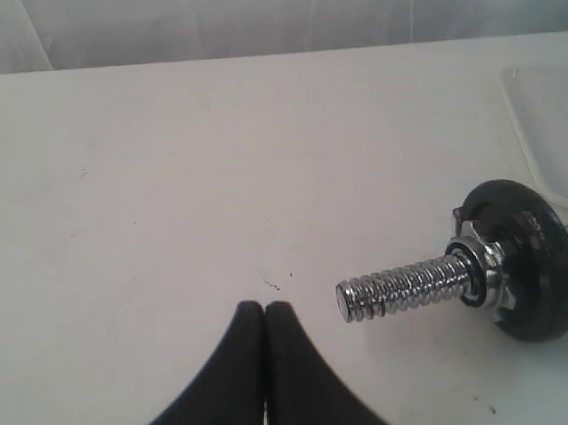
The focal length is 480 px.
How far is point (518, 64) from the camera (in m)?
0.57
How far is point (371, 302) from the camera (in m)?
0.26
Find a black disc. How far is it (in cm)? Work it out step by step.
Location: (507, 212)
Endpoints: (498, 179), (553, 338)
Apparent size = sqrt((553 - 498)^2 + (338 - 179)^2) = 168 px
Physical size ≈ 8.6 cm
Depth = focal length * physical size / apparent size = 480 * 8.6 / 168 = 24.6 cm
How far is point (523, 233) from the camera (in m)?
0.25
